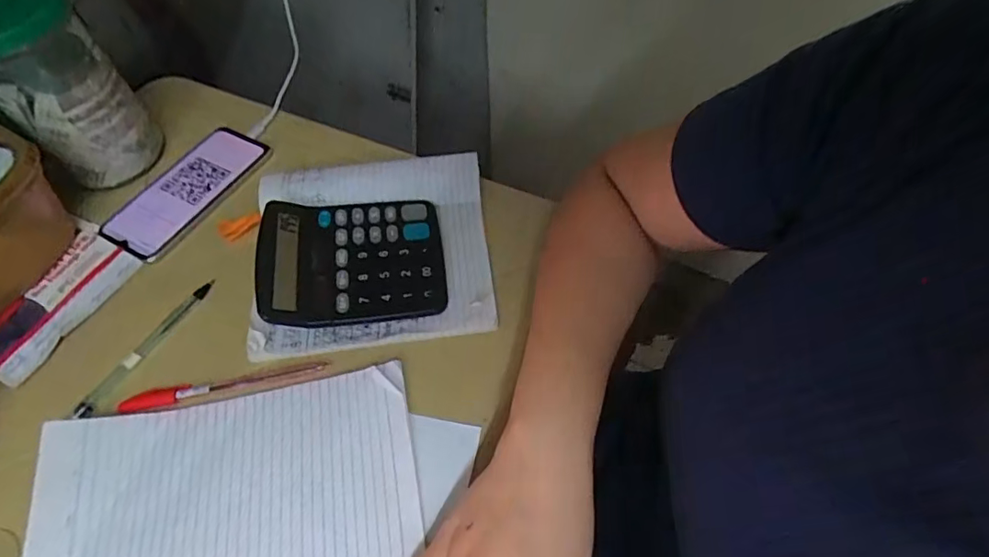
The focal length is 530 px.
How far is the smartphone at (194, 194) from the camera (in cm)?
51.3
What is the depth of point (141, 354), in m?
0.42
